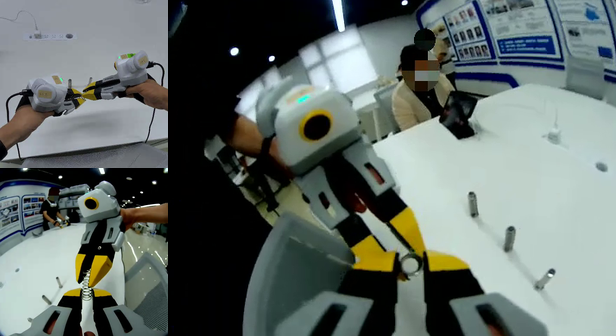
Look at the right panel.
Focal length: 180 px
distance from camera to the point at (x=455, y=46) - 2.82 metres
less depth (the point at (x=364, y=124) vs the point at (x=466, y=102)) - the point at (x=466, y=102)
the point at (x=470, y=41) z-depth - 2.35 metres
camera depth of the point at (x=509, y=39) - 1.59 metres
